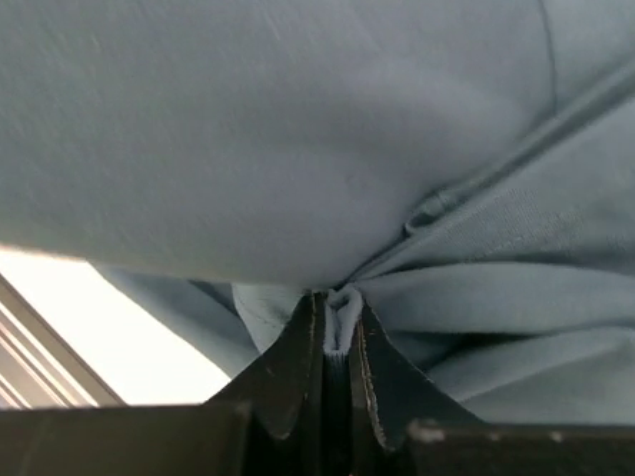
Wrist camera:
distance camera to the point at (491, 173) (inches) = 5.3
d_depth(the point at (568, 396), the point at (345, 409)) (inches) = 1.8
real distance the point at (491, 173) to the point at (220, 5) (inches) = 2.8
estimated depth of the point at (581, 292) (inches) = 5.3
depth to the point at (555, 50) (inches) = 5.1
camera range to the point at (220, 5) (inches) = 4.1
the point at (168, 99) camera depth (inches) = 4.3
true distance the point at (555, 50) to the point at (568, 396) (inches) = 3.5
